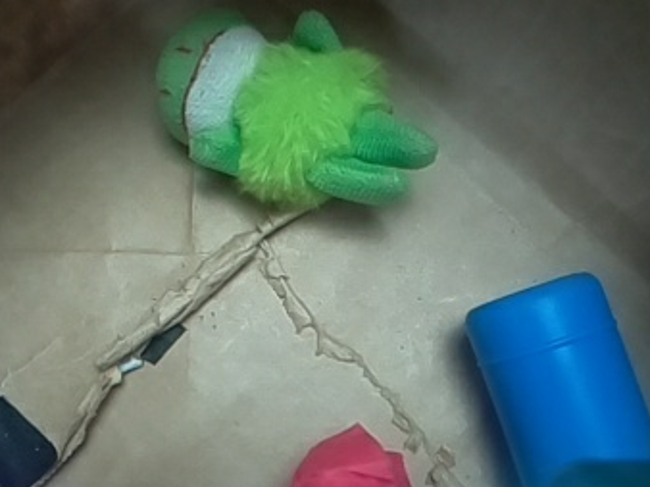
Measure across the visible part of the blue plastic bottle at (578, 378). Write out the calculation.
Real size ≈ 3.2 cm
Endpoints: (494, 409), (630, 360)
Size in the image = √((630 − 494)² + (409 − 360)²) = 145 px
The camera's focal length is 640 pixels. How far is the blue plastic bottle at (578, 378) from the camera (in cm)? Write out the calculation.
Distance = focal length × real size ÷ size in the image = 640 × 3.2 ÷ 145 = 14.1 cm
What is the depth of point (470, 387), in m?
0.172
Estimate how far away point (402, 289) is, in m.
0.178
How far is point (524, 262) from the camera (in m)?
0.176
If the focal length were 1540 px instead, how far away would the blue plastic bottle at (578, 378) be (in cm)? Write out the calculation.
Distance = focal length × real size ÷ size in the image = 1540 × 3.2 ÷ 145 = 34.0 cm
